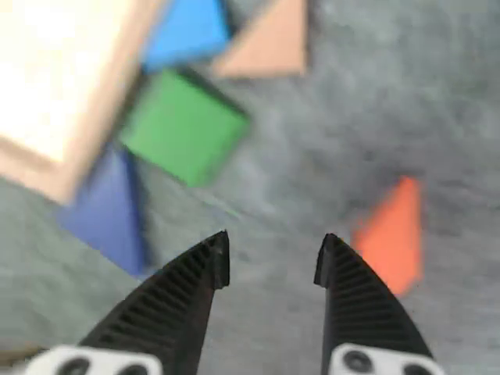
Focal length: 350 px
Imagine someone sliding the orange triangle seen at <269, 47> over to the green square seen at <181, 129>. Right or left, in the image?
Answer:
left
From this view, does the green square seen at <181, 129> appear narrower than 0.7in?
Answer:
nope
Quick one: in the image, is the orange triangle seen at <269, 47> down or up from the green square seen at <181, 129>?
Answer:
up
